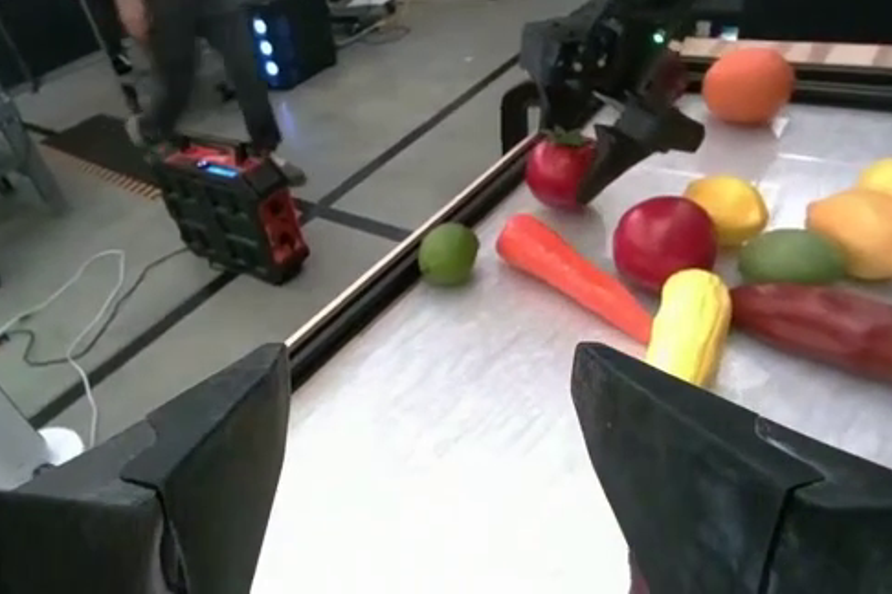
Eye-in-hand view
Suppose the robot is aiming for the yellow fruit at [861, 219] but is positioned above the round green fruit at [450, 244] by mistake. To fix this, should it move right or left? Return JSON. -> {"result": "right"}
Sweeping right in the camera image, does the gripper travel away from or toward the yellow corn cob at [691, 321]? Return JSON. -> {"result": "toward"}
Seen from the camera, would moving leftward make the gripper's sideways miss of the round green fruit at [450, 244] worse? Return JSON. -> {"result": "yes"}
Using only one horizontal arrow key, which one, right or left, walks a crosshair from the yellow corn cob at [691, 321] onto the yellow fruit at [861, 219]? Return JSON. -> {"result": "right"}
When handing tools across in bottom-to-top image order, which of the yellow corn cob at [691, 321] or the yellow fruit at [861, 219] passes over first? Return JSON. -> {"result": "the yellow corn cob"}
